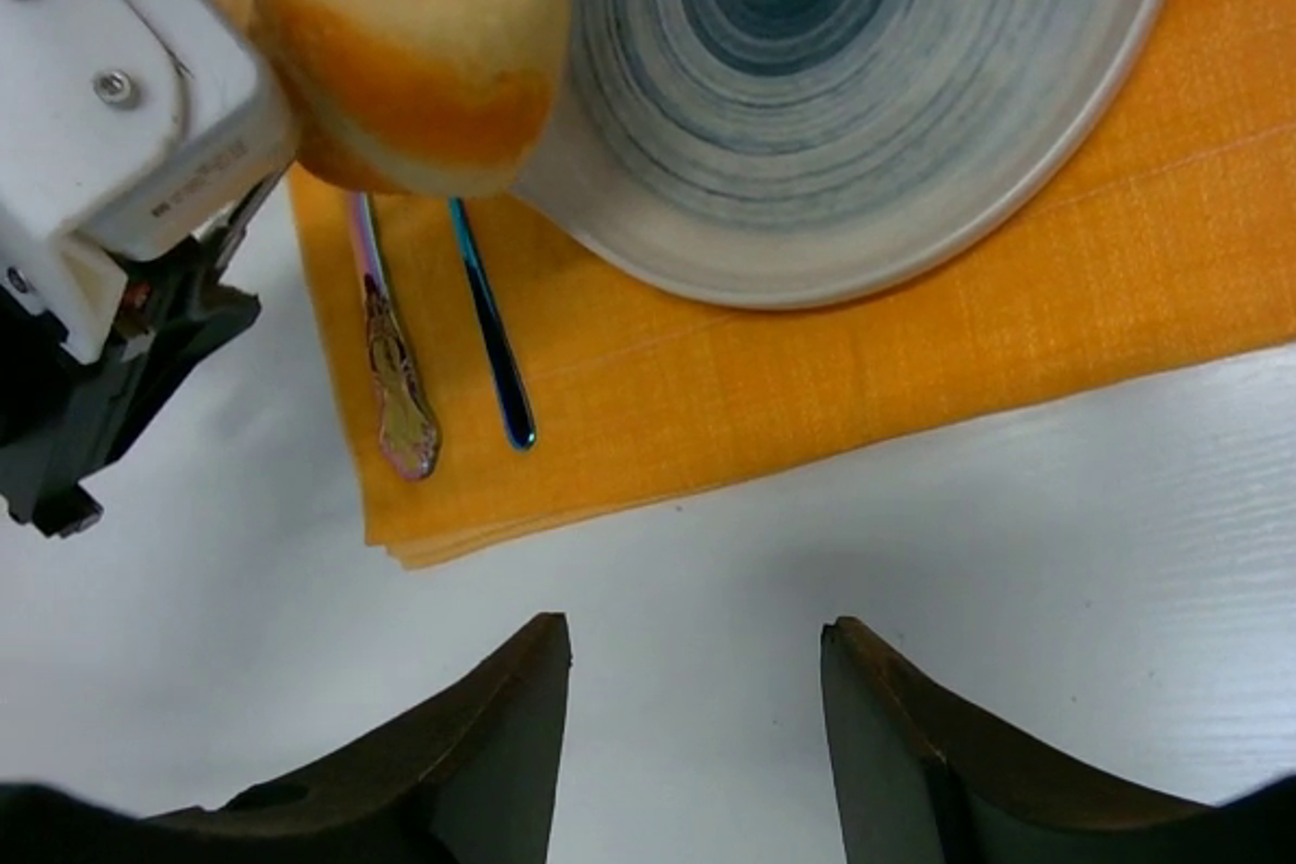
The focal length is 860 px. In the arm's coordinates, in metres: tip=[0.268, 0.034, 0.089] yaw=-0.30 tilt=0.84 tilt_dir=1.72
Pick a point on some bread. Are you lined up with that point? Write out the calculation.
Bread: pixel (422, 77)
Going straight down, the gripper lands at: (860, 540)
Offset right in the image ≈ -0.054 m
Offset up in the image ≈ 0.100 m
Image right, in the arm's axes = (cos(yaw), sin(yaw)) = (cos(-0.30), sin(-0.30)) = (0.955, -0.296)
Image up, in the arm's axes = (-sin(yaw), cos(yaw)) = (0.296, 0.955)
Move = offset right × image right + offset up × image up = -0.054 × (0.955, -0.296) + 0.100 × (0.296, 0.955) = (-0.022, 0.111) m
Goal = tip + move = (0.268, 0.034) + (-0.022, 0.111) = (0.246, 0.145) m
Distance to move = √((-0.022)² + 0.111²) = 0.113 m
Lined up (within 0.02 m)? 0.113 ≥ 0.02, so no
